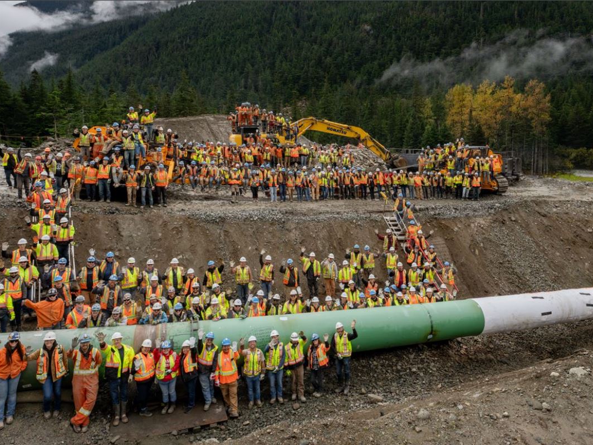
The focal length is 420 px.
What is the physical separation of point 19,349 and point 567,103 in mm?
65963

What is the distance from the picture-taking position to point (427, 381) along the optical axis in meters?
10.2

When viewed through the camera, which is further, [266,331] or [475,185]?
[475,185]

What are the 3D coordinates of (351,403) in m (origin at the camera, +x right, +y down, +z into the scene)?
(1.17, 3.89, 9.12)

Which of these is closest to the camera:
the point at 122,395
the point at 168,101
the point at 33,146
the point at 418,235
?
the point at 122,395

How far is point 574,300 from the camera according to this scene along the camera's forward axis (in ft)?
39.5

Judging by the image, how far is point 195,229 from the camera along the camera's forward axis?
1477cm

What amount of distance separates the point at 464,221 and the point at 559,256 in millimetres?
4316

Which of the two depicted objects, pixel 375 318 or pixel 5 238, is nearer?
pixel 375 318

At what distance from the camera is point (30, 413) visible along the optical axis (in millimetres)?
7730

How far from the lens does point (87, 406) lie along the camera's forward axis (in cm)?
768

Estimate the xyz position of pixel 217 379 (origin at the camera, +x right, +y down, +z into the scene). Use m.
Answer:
(-1.53, 3.02, 8.19)

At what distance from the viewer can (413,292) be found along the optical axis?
1183cm

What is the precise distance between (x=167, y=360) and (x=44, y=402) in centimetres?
227

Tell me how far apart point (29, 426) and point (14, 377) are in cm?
91

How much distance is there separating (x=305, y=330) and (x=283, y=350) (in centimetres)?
85

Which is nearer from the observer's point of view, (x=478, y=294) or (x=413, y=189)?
(x=478, y=294)

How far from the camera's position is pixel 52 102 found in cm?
3774

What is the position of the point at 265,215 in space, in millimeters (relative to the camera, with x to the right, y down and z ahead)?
(-1171, -257, 16231)

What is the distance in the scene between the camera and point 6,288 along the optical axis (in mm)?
8879

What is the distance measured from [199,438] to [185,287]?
386cm

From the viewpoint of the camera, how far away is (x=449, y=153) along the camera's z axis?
78.6 feet

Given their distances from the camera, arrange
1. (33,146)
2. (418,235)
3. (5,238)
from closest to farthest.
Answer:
(5,238) < (418,235) < (33,146)
